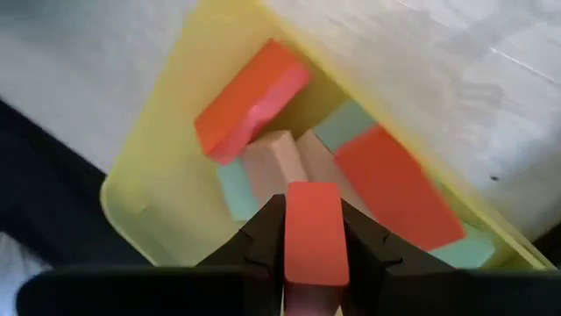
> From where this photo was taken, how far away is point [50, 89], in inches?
around 8.9 in
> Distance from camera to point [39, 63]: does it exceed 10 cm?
yes
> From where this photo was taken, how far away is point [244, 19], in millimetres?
around 157 mm
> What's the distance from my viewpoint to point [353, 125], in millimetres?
around 138 mm
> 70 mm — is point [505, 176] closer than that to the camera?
no
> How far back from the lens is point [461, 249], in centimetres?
around 13.9 cm
